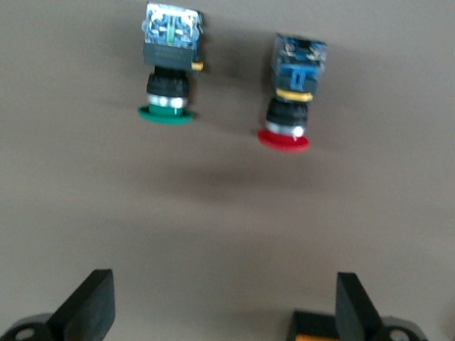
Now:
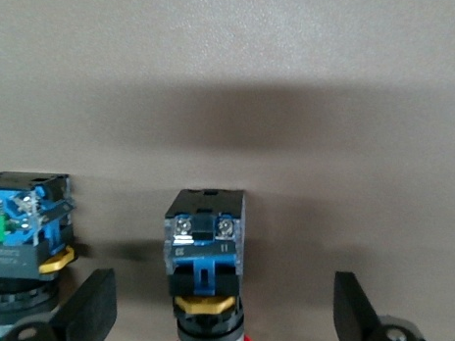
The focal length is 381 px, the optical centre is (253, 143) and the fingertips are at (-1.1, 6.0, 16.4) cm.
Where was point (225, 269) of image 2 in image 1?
[311, 78]
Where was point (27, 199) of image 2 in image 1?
[192, 18]
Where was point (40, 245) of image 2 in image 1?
[194, 50]
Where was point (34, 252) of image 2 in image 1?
[192, 53]
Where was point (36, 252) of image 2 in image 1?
[192, 53]
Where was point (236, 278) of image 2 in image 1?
[316, 84]
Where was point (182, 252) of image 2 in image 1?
[289, 60]
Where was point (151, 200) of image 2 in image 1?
[253, 39]
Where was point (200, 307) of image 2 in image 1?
[293, 95]
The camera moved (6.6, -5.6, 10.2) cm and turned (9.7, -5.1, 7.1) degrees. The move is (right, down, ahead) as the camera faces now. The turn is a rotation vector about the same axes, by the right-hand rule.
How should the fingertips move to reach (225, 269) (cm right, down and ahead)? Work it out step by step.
Match in image 1: (311, 78)
Lens distortion: small
Corrected for the turn = (311, 78) rotated by (-9.7, 5.1, -7.1) degrees = (340, 134)
Parallax in y = 134 - 269 = -135 px
Pixels from centre = 134 - 143 = -9 px
Depth = (focal length × move down - pixels from centre × move ahead) / parallax = (381 × (-5.6) - (-9) × 10.2) / (-135) = (-2133.6 - (-91.8)) / (-135) = -2041.8 / (-135) = 15.1 cm
Right of the camera = (x - centre x) × depth / focal length = (225 - 253) × 15.1 / 381 = -1.1 cm
Down from the camera = (y - centre y) × depth / focal length = (269 - 143) × 15.1 / 381 = 5.0 cm
Offset = (right, down, depth) - fingertips = (-1.1, 5.0, 15.1) - (-1.1, 6.0, 16.4) = (0.0, -1.0, -1.3) cm
If I closed now, would that point be between the fingertips? maybe
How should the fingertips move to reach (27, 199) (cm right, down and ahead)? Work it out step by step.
Match in image 1: (192, 18)
Lens distortion: small
Corrected for the turn = (192, 18) rotated by (-9.7, 5.1, -7.1) degrees = (218, 93)
Parallax in x = 218 - 27 = 191 px
Pixels from centre = 218 - 253 = -35 px
Depth = (focal length × move right - pixels from centre × move ahead) / parallax = (381 × 6.6 - (-35) × 10.2) / 191 = (2514.6 - (-357)) / 191 = 2871.6 / 191 = 15.0 cm
Right of the camera = (x - centre x) × depth / focal length = (27 - 253) × 15.0 / 381 = -8.9 cm
Down from the camera = (y - centre y) × depth / focal length = (199 - 143) × 15.0 / 381 = 2.2 cm
Offset = (right, down, depth) - fingertips = (-8.9, 2.2, 15.0) - (-1.1, 6.0, 16.4) = (-7.8, -3.8, -1.4) cm
If I closed now, would that point be between the fingertips? no
